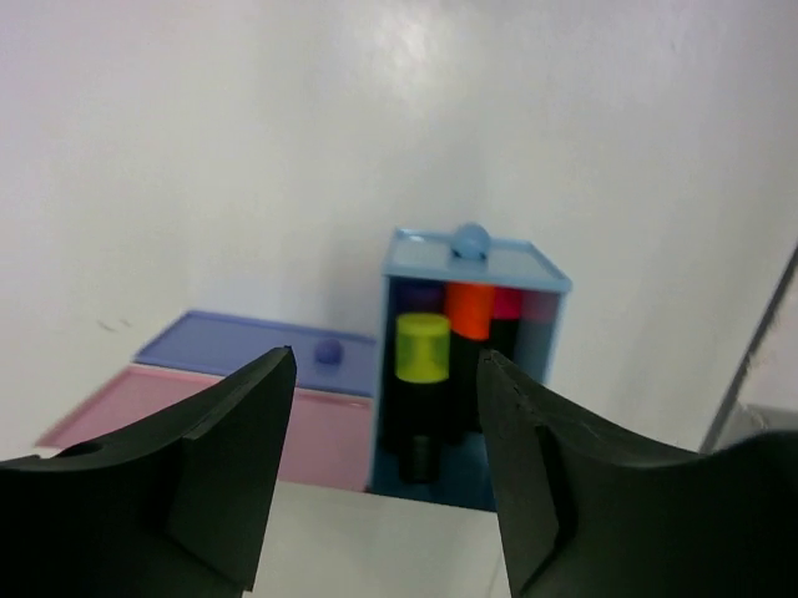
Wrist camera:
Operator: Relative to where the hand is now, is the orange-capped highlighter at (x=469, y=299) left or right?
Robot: right
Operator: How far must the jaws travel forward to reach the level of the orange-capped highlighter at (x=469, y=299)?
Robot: approx. 6.9 centimetres
